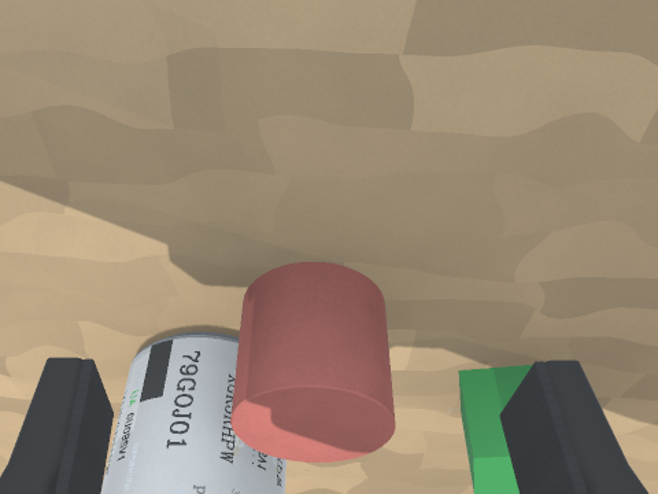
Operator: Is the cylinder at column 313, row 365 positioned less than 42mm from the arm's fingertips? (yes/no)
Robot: Yes.
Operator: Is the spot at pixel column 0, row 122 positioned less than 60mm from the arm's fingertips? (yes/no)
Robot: No.
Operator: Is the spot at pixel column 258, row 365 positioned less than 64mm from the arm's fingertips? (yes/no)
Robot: Yes.
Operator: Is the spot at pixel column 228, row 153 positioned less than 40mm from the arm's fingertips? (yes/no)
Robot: No.
